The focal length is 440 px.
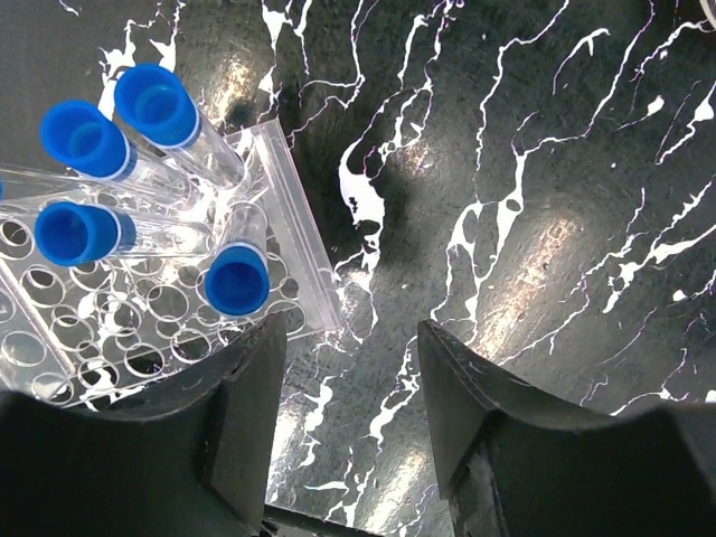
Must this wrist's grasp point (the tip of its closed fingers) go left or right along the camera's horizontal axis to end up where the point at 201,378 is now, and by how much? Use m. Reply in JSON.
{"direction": "left", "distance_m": 0.031}

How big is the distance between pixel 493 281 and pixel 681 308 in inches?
3.77

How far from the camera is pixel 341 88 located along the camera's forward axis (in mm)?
162

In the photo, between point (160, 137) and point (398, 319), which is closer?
point (160, 137)

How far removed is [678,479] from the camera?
3.6cm

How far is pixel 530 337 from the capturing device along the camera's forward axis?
208mm

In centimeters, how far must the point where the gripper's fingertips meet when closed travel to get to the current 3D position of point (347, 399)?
7.9

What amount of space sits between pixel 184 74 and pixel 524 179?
13.7cm

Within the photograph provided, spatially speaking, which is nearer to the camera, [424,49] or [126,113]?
[126,113]

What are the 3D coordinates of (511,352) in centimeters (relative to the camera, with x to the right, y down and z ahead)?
(7.4, 3.9, 21.0)

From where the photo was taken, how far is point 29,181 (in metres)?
0.167

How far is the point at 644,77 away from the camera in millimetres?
167

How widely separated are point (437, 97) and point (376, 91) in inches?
0.93

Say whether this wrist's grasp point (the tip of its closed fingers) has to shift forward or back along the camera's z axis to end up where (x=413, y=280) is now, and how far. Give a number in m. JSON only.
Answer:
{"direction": "forward", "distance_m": 0.044}

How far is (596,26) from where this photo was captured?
0.159 metres

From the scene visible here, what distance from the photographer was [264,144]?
0.166 meters

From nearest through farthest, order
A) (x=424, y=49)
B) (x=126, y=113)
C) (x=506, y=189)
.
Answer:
(x=126, y=113) < (x=424, y=49) < (x=506, y=189)

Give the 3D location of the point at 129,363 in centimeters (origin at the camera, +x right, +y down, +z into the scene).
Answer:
(-10.6, 4.2, 20.0)

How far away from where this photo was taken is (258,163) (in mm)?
169

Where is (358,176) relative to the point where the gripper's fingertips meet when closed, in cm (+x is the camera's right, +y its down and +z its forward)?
(0.2, -5.8, 2.5)

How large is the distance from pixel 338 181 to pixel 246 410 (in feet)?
0.347

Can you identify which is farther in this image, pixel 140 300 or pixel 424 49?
pixel 140 300

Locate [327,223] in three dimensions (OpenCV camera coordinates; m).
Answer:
(-0.013, -0.020, 0.181)

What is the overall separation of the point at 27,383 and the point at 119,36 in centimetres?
16.0

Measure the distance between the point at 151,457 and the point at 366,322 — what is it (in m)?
0.151

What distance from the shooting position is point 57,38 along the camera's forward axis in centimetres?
15.0

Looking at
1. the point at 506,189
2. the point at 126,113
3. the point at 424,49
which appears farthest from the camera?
the point at 506,189
